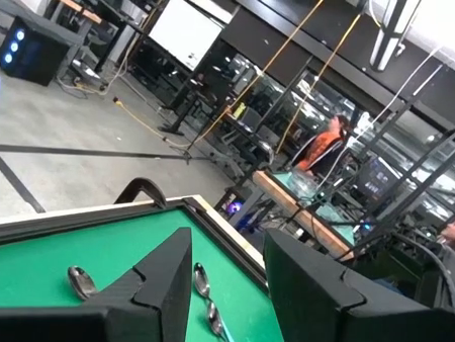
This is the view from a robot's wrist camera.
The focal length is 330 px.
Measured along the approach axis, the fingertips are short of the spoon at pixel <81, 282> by 258 millimetres.
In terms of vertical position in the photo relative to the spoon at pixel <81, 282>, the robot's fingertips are further up.
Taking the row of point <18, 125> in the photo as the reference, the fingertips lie below it.
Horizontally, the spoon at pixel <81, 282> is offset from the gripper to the left.
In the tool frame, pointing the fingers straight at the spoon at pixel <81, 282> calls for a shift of 163 millimetres to the left and 208 millimetres down.
